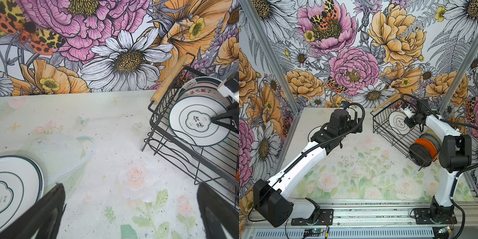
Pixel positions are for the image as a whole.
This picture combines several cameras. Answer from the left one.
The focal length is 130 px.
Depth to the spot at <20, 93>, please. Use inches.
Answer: approximately 20in
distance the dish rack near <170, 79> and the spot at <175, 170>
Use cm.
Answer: approximately 26cm
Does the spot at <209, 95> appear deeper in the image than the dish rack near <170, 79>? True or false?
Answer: true
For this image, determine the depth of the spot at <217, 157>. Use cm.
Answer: approximately 45cm
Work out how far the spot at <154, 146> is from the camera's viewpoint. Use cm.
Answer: approximately 45cm
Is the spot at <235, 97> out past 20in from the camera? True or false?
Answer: false
